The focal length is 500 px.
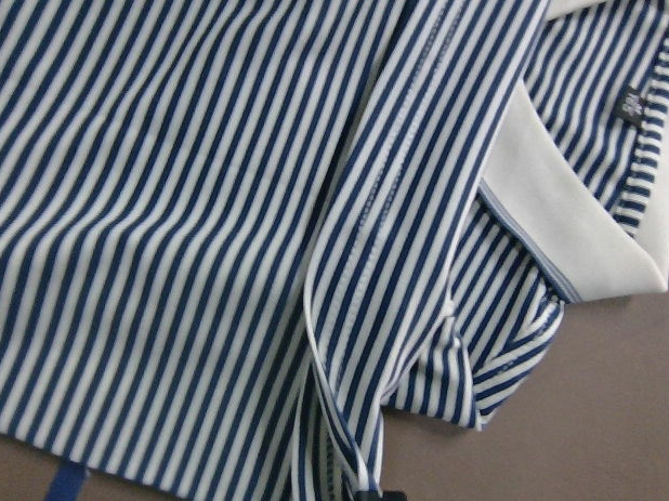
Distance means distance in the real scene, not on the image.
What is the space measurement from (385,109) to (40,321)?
14.4cm

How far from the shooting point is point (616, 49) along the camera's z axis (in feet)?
0.72

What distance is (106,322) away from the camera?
17.3 cm

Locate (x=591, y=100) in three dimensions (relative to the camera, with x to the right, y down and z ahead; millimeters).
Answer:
(112, -65, 216)

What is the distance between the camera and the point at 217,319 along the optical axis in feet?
0.58

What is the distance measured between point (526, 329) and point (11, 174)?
0.20m

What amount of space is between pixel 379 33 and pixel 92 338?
0.16m

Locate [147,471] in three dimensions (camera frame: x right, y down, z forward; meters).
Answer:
(-0.065, 0.077, 0.175)

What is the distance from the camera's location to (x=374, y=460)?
173 millimetres

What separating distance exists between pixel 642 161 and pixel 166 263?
0.20 metres

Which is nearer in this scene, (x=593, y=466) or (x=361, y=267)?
(x=361, y=267)

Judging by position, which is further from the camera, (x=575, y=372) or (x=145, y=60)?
(x=575, y=372)

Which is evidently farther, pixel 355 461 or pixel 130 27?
pixel 130 27

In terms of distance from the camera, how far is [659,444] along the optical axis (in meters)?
0.21

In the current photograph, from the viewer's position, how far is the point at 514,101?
0.21 m

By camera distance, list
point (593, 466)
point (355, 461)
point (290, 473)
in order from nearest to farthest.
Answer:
point (355, 461) < point (290, 473) < point (593, 466)

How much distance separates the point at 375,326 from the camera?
0.18 m

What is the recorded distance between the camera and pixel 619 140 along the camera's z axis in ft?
0.70

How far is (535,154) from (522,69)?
3.4 centimetres

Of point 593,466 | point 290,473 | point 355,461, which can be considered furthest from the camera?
point 593,466

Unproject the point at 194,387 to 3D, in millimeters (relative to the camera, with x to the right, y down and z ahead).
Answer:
(-50, 49, 179)

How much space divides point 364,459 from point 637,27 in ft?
0.71

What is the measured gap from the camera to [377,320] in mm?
179
